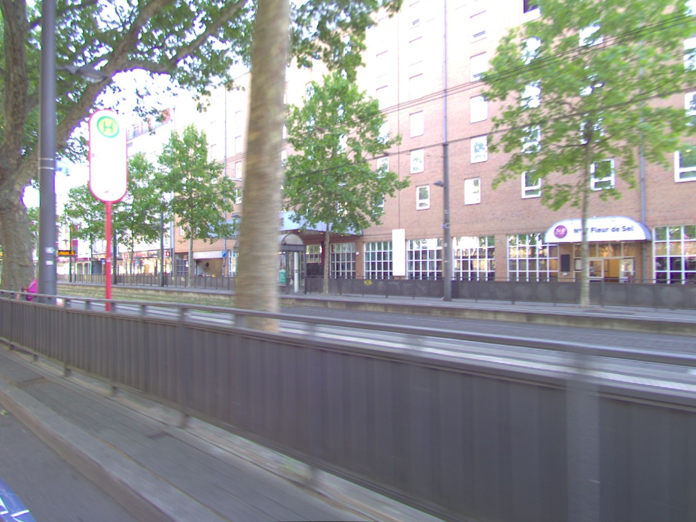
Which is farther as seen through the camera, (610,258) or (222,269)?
(222,269)

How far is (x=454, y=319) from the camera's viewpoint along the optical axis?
14.0 meters

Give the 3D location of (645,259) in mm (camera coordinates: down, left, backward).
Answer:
(-75, -15998, -24111)

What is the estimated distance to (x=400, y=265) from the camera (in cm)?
3379

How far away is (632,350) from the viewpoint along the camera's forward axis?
27.6 feet

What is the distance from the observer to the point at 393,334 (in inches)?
428

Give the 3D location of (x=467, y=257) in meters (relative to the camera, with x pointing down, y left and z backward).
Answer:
(-0.32, -9.99, -36.87)

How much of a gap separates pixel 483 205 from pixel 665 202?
9.79 metres

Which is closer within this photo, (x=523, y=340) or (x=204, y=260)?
(x=523, y=340)

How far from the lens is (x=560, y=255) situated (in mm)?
26806

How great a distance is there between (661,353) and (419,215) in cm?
2536

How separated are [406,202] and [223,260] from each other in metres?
24.3

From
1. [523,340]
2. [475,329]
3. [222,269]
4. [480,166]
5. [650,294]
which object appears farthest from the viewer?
[222,269]

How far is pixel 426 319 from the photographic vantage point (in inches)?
552

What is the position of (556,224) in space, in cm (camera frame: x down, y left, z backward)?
(-214, -1268, -2700)

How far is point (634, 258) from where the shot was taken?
85.0 ft

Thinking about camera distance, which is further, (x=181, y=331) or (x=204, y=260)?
(x=204, y=260)

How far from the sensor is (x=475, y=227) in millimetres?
30191

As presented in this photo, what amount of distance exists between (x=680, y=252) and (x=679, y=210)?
7.05ft

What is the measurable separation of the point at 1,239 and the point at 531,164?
1836cm

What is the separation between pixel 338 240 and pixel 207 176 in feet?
40.5

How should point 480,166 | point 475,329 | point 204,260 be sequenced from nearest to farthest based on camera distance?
point 475,329
point 480,166
point 204,260

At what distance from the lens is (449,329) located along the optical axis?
1157 cm
